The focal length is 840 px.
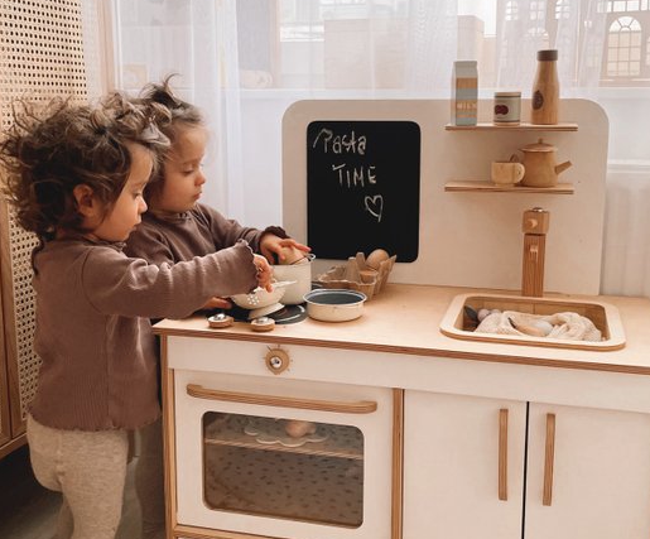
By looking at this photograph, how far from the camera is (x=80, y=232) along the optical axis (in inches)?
56.3

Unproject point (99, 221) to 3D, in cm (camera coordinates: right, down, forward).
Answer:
(-38, -8, 142)

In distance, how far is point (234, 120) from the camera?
190 centimetres

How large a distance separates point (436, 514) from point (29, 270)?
103cm

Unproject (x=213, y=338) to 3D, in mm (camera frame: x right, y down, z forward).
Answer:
(-196, 122, 1486)

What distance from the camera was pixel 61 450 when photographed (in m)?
1.51

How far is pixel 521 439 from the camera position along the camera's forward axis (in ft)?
4.49

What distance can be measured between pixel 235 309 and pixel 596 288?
738 mm

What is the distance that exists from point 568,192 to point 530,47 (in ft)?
1.01

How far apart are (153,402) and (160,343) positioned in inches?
4.5

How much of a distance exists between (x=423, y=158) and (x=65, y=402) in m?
0.85

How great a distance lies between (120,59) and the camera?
197 centimetres

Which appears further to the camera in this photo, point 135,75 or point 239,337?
point 135,75

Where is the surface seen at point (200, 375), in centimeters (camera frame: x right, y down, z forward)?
(-23, 19, 152)

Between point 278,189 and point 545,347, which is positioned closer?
point 545,347

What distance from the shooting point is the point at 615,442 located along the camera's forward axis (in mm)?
1330

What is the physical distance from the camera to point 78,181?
1379 mm

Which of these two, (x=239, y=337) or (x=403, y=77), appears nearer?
(x=239, y=337)

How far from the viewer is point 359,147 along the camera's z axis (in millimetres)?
1778

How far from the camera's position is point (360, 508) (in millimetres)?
1488

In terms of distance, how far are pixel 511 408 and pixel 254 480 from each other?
51 centimetres
